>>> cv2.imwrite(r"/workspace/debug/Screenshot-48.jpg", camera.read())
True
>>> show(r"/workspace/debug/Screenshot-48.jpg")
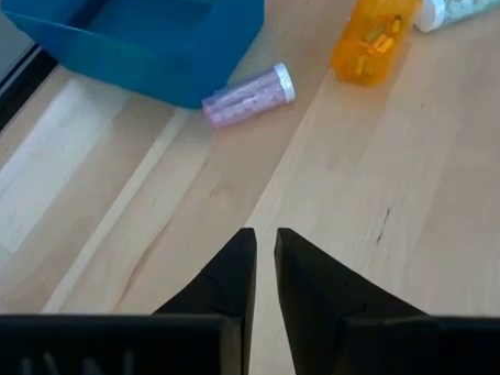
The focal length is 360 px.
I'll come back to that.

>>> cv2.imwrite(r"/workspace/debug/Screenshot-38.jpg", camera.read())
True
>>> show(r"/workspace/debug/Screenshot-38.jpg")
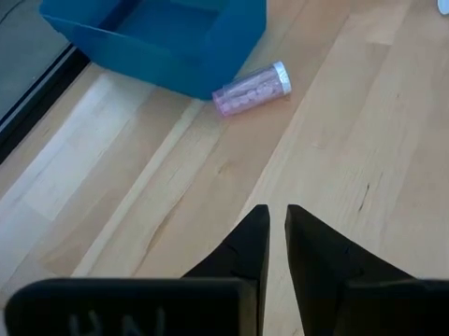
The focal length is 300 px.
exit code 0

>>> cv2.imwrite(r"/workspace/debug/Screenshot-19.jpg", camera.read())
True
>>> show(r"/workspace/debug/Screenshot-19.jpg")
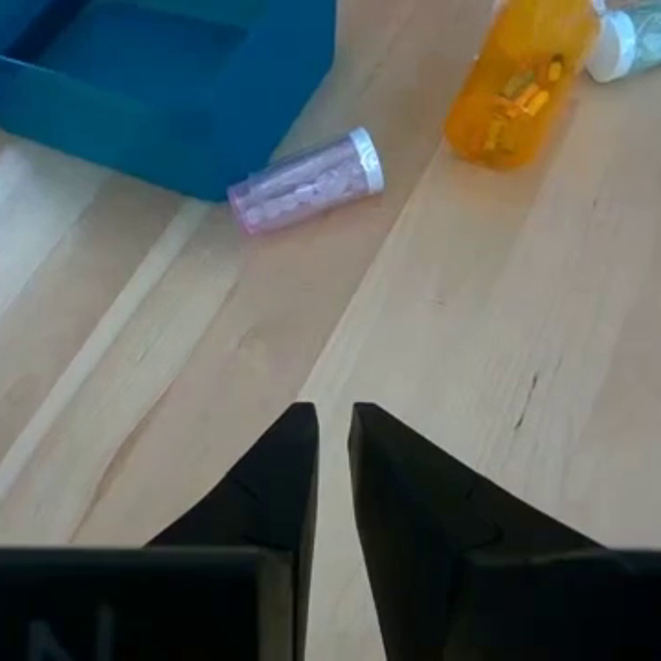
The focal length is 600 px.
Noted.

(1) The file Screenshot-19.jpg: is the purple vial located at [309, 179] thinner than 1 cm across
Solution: nope
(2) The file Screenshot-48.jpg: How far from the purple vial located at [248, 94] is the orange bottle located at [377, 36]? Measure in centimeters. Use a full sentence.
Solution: The direct distance between the orange bottle located at [377, 36] and the purple vial located at [248, 94] works out to 9.2 cm.
